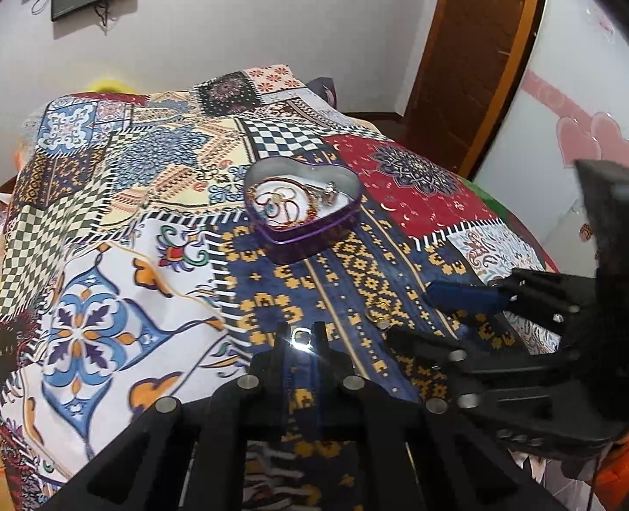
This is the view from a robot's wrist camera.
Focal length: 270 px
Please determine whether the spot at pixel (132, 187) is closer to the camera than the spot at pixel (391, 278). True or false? false
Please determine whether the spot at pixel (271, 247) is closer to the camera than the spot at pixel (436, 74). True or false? true
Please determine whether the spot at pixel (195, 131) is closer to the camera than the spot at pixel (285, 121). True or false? true
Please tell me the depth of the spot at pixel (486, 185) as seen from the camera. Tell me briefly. 101.5cm.
